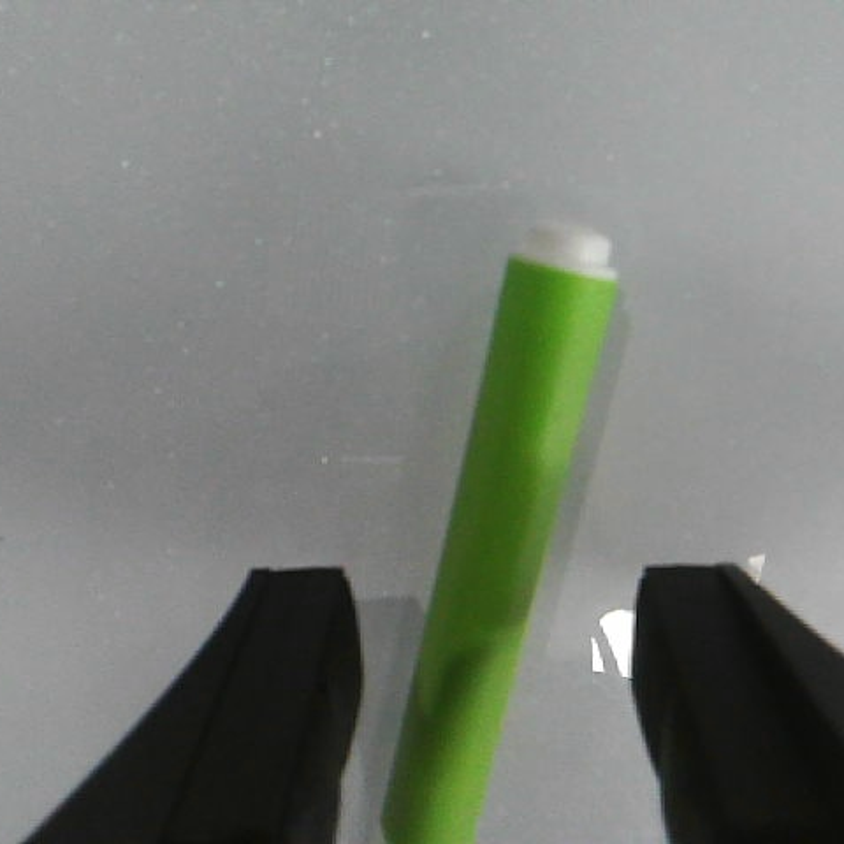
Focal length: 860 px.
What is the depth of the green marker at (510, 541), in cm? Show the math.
Real size ≈ 1.4 cm
Edge pixels: (449, 527), (545, 549)
Apparent size = √((545 - 449)² + (549 - 527)²) = 98 px
Distance from the camera = focal length · real size / apparent size = 860 · 1.4 / 98 = 12.3 cm
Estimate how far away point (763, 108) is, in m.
0.124
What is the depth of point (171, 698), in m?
0.086
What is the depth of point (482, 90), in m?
0.126
